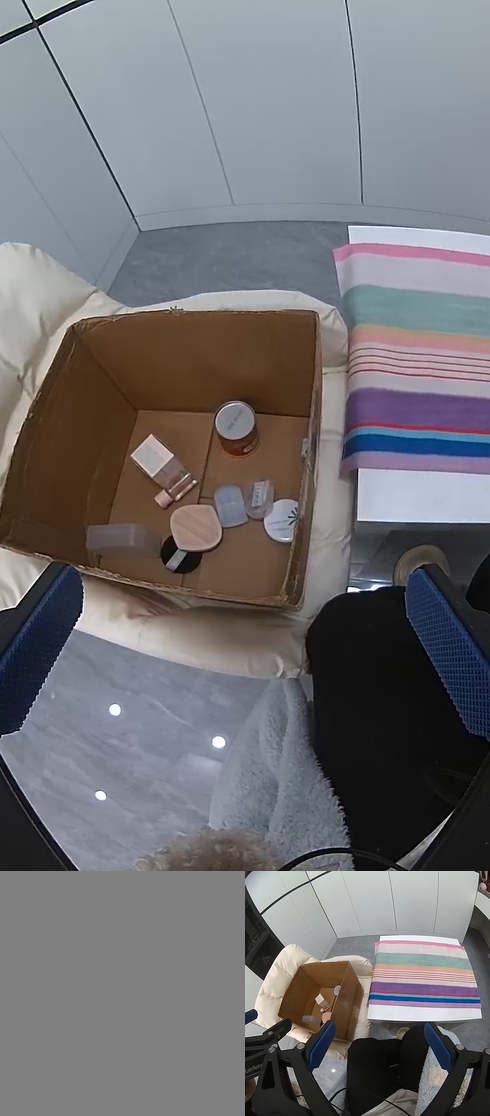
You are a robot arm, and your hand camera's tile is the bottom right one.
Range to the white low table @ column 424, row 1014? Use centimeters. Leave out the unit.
42.1
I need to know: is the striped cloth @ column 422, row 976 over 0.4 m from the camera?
yes
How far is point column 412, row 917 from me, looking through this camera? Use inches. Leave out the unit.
39.6
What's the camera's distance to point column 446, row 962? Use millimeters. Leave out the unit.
487
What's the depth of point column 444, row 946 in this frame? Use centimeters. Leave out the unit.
53.5
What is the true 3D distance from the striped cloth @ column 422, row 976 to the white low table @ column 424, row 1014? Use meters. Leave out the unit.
0.180
